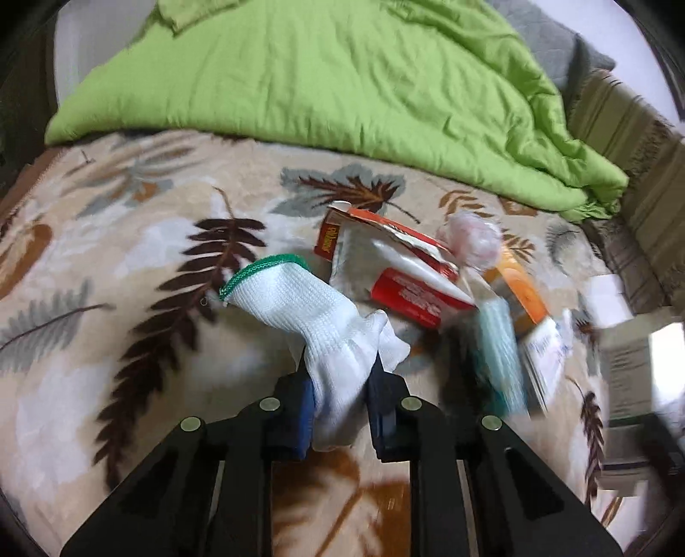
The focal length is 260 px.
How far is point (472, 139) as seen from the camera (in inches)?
13.56

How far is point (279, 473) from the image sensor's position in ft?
0.36

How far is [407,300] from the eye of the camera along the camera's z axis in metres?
0.17

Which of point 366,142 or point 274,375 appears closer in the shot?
point 274,375

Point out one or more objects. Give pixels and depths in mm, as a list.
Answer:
- bed blanket [129,265]: 140 mm
- quilt [342,85]: 293 mm
- carton [412,295]: 161 mm
- glove [307,309]: 105 mm
- packet [521,291]: 201 mm

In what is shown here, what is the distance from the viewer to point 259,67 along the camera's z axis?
0.830ft

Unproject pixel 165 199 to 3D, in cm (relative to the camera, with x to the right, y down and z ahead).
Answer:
(-14.4, -7.1, 17.3)

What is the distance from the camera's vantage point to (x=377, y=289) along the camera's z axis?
16.7cm

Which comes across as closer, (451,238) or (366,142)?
(451,238)

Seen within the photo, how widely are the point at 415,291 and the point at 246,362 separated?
11.0 centimetres

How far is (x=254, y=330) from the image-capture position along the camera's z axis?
15.6cm

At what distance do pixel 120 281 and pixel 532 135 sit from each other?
68.8 cm

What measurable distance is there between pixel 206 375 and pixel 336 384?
8.7 centimetres

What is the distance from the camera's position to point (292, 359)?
0.15 metres

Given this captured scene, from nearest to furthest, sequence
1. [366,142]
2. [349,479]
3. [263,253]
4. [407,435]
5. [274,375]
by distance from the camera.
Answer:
1. [407,435]
2. [349,479]
3. [274,375]
4. [263,253]
5. [366,142]

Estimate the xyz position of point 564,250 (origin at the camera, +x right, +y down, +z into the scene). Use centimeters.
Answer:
(38.9, -6.1, 33.2)

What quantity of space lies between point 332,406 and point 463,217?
0.13m

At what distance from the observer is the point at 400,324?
18.3 cm
